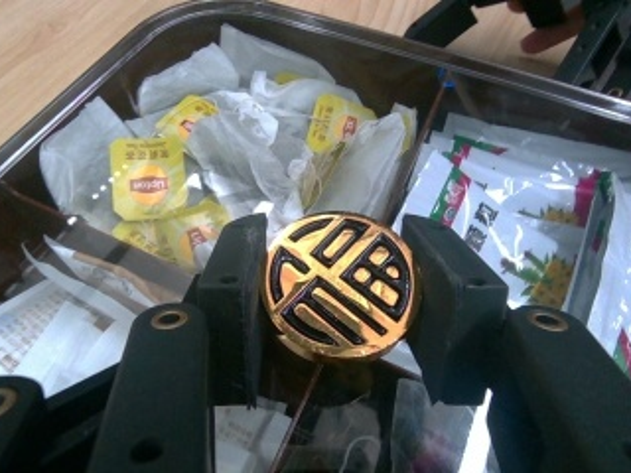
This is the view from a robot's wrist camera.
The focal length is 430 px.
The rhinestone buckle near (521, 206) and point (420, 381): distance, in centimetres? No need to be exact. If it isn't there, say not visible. not visible
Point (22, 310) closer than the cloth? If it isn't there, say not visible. not visible
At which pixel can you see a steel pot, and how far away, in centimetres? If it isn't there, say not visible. not visible
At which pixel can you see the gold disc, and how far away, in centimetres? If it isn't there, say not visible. (340, 286), 8 centimeters
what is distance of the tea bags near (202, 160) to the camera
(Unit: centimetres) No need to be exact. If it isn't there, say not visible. 16 centimeters.
